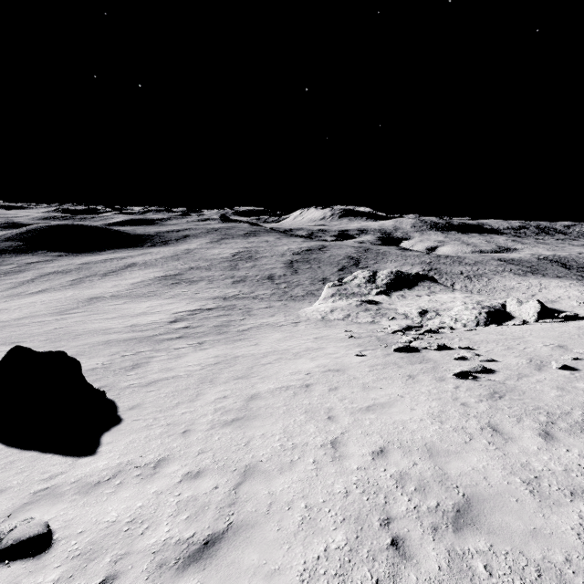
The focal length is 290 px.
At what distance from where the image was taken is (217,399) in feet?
34.3

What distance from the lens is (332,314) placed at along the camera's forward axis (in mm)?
32000

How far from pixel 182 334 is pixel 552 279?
7121cm

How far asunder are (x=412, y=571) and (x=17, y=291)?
80.8m

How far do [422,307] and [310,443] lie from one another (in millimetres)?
29603

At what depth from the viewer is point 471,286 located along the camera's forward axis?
56.5m

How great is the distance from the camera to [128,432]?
8375 millimetres

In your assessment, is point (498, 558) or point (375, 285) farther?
point (375, 285)

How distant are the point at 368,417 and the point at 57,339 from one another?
2425 centimetres

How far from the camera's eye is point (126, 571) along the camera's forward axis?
4.13m

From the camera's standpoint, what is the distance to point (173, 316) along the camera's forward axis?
103ft

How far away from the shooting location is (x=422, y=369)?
12547mm

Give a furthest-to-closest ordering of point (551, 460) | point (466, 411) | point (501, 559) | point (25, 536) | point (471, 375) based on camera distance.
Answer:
point (471, 375)
point (466, 411)
point (551, 460)
point (25, 536)
point (501, 559)

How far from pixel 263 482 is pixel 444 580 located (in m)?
3.31

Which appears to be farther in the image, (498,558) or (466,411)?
(466,411)

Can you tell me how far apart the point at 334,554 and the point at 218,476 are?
9.53 ft

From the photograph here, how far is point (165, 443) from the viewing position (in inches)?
302

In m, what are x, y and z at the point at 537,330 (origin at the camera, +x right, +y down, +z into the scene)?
(16.28, 2.57, 19.33)

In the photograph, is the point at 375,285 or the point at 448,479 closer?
the point at 448,479

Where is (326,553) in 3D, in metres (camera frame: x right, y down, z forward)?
(0.49, 3.78, 4.22)

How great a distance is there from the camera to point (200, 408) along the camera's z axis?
9742 mm

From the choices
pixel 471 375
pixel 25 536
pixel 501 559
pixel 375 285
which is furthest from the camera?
pixel 375 285

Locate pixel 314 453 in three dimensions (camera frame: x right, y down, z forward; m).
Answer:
(0.52, 3.75, 6.76)
